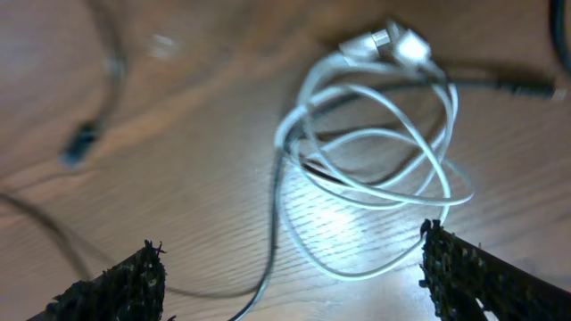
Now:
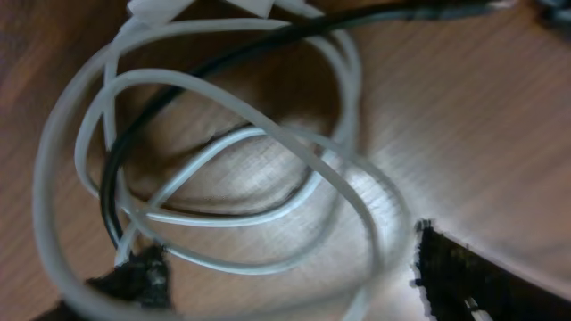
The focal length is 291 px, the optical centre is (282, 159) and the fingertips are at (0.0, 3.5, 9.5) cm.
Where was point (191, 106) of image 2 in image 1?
[346, 109]
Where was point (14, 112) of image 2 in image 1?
[262, 80]
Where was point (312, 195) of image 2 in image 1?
[403, 177]
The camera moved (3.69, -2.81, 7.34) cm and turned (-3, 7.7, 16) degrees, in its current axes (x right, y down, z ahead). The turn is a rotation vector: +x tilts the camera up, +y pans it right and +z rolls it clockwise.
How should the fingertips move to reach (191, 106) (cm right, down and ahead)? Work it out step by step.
In image 1: (346, 109)
Lens distortion: small
Without the rotation = (346, 109) rotated by (3, -7.7, -16) degrees = (289, 84)
Shift in x = 289 − 191 = 98 px
Pixels from centre = 289 − 282 = 7 px
Depth = (focal length × move right − pixels from centre × move ahead) ÷ shift = (291 × 3.69 − 7 × 7.34) ÷ 98 = (1073.79 − 51.38) ÷ 98 = 1022.41 ÷ 98 = 10.4 cm
Right of the camera = (x − centre x) × depth ÷ focal length = (191 − 282) × 10.4 ÷ 291 = -3.3 cm
Down from the camera = (y − centre y) × depth ÷ focal length = (106 − 159) × 10.4 ÷ 291 = -1.9 cm
From the fingertips = (right, down, depth) − fingertips = (-3.3, -1.9, 10.4) − (0.0, 3.5, 9.5) = (-3.3, -5.4, 0.9) cm
Is that point where the fingertips would close? no
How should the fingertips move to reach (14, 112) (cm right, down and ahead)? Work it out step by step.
In image 1: (262, 80)
Lens distortion: small
Without the rotation = (262, 80) rotated by (3, -7.7, -16) degrees = (198, 76)
Shift in x = 198 − 14 = 184 px
Pixels from centre = 198 − 282 = -84 px
Depth = (focal length × move right − pixels from centre × move ahead) ÷ shift = (291 × 3.69 − (-84) × 7.34) ÷ 184 = (1073.79 − (-616.56)) ÷ 184 = 1690.35 ÷ 184 = 9.2 cm
Right of the camera = (x − centre x) × depth ÷ focal length = (14 − 282) × 9.2 ÷ 291 = -8.5 cm
Down from the camera = (y − centre y) × depth ÷ focal length = (112 − 159) × 9.2 ÷ 291 = -1.5 cm
From the fingertips = (right, down, depth) − fingertips = (-8.5, -1.5, 9.2) − (0.0, 3.5, 9.5) = (-8.5, -5.0, -0.3) cm
Is that point where the fingertips would close? no
